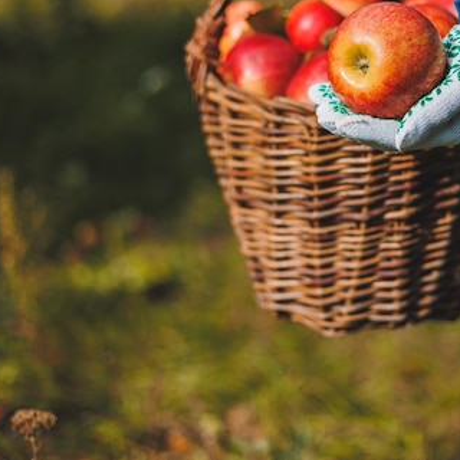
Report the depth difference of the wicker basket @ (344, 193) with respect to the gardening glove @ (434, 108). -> 0.19 m
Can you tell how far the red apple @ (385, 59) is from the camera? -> 1.24 m
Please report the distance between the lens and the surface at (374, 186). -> 1.40 m
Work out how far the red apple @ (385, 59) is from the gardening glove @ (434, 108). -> 0.06 m
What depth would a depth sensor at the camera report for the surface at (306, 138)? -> 1.38 m
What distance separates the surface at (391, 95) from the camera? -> 1.25 m
